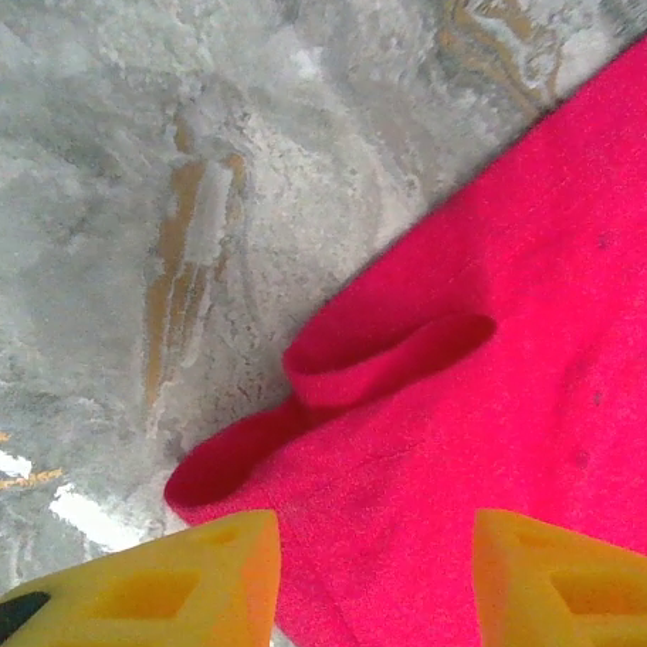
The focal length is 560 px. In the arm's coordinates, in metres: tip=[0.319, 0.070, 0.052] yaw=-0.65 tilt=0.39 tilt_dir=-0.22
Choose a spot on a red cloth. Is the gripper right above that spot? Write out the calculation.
Red cloth: at (579, 352)
Spot straight below the gripper: (322, 449)
Error right in the picture ≈ 0.070 m
Error up in the picture ≈ 0.013 m
Picture right, in the arm's axes = (cos(yaw), sin(yaw)) = (cos(-0.65), sin(-0.65)) = (0.796, -0.605)
Picture up, in the arm's axes = (-sin(yaw), cos(yaw)) = (0.605, 0.796)
Move = error right · picture right + error up · picture up = 0.070 · (0.796, -0.605) + 0.013 · (0.605, 0.796) = (0.064, -0.032) m
Goal = tip + move = (0.319, 0.070) + (0.064, -0.032) = (0.383, 0.038) m
Length of the move = √(0.064² + (-0.032)²) = 0.072 m
Lined up (within 0.02 m)? 0.072 ≥ 0.02, so no
